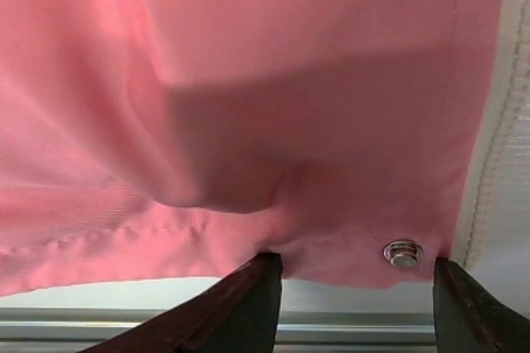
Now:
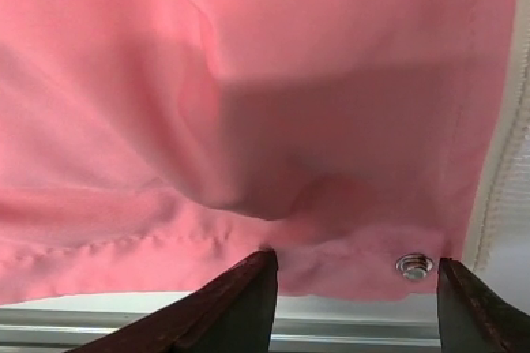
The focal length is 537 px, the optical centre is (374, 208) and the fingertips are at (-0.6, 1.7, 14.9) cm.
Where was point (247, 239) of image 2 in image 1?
[225, 229]
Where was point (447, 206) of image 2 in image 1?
[435, 193]
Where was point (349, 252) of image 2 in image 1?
[333, 239]
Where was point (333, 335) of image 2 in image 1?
[325, 324]
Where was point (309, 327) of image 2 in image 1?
[301, 316]
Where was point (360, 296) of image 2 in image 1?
[348, 283]
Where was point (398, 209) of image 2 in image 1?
[382, 197]
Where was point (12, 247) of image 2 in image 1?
out of view
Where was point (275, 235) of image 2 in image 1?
[254, 226]
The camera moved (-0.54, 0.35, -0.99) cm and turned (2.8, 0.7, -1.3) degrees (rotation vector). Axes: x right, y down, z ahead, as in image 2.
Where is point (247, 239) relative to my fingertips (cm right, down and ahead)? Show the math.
In image 1: (225, 229)
Lens distortion: small
Without the rotation = (225, 229) rotated by (-2.8, -0.7, 1.3) degrees = (217, 252)
Disparity in x = 217 - 247 = -30 px
Pixels from centre = 217 - 374 = -157 px
Depth = (focal length * move right - pixels from centre * move ahead) / disparity = (537 * (-0.54) - (-157) * (-0.99)) / (-30) = (-289.98 - 155.43) / (-30) = -445.41 / (-30) = 14.8 cm
Right of the camera = (x - centre x) * depth / focal length = (247 - 374) * 14.8 / 537 = -3.5 cm
Down from the camera = (y - centre y) * depth / focal length = (239 - 208) * 14.8 / 537 = 0.9 cm
From the fingertips = (right, down, depth) - fingertips = (-3.5, 0.9, 14.8) - (-0.6, 1.7, 14.9) = (-2.9, -0.8, -0.1) cm
Would the fingertips close on that exact spot? maybe
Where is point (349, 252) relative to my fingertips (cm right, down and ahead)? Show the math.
In image 1: (333, 239)
Lens distortion: small
Without the rotation = (333, 239) rotated by (-2.8, -0.7, 1.3) degrees = (325, 264)
Disparity in x = 325 - 349 = -24 px
Pixels from centre = 325 - 374 = -49 px
Depth = (focal length * move right - pixels from centre * move ahead) / disparity = (537 * (-0.54) - (-49) * (-0.99)) / (-24) = (-289.98 - 48.51) / (-24) = -338.49 / (-24) = 14.1 cm
Right of the camera = (x - centre x) * depth / focal length = (349 - 374) * 14.1 / 537 = -0.7 cm
Down from the camera = (y - centre y) * depth / focal length = (252 - 208) * 14.1 / 537 = 1.2 cm
From the fingertips = (right, down, depth) - fingertips = (-0.7, 1.2, 14.1) - (-0.6, 1.7, 14.9) = (-0.1, -0.5, -0.8) cm
Would the fingertips close on that exact spot? yes
